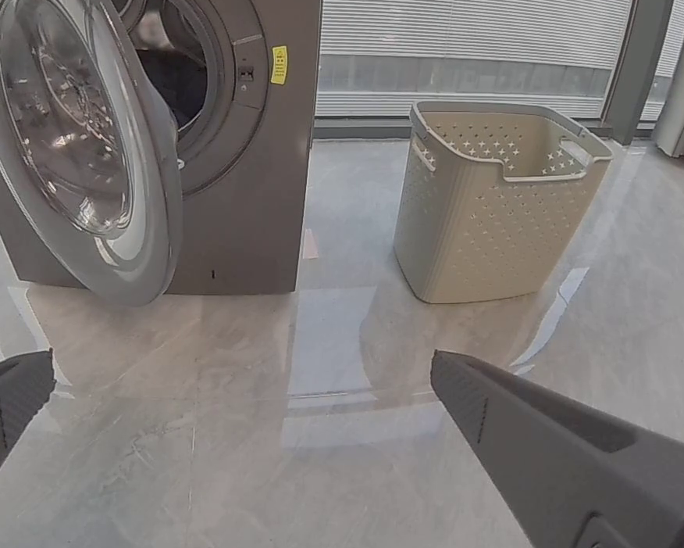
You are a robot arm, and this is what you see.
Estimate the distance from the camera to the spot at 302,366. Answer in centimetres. Around 74.6 cm.
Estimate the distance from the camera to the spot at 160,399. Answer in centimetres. Around 64.4 cm.
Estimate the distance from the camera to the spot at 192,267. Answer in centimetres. Around 73.9 cm.
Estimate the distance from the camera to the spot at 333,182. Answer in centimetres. Around 118.6 cm.
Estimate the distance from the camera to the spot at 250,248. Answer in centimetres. Around 72.9 cm.
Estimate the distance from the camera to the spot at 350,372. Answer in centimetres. Around 75.3 cm.
